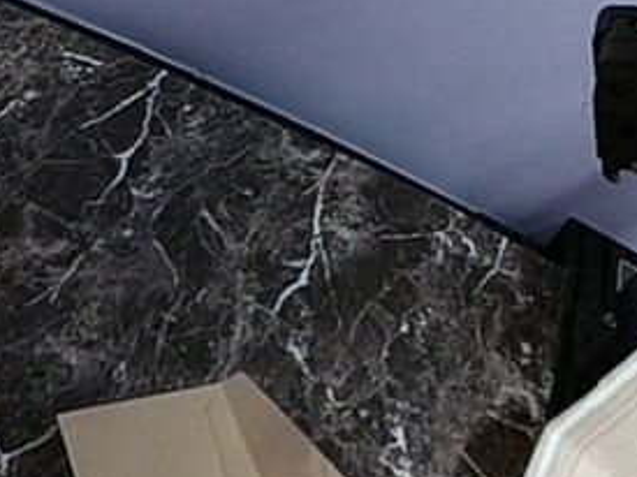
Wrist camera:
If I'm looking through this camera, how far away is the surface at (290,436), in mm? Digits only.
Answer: 481
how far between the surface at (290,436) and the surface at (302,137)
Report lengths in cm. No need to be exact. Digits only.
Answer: 31
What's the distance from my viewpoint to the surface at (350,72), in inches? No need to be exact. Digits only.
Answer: 29
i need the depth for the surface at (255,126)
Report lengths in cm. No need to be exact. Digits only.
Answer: 69
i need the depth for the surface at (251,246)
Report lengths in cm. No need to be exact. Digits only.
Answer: 60
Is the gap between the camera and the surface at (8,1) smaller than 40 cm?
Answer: No.
